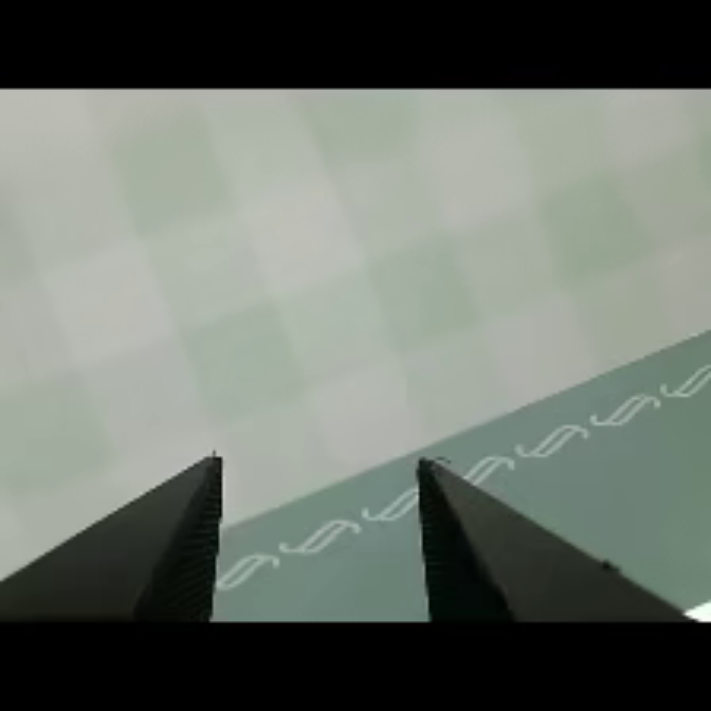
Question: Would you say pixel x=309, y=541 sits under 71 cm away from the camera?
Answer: yes

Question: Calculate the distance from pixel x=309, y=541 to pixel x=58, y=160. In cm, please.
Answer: 17.5 cm

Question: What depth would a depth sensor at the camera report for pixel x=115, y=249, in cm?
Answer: 29.0 cm

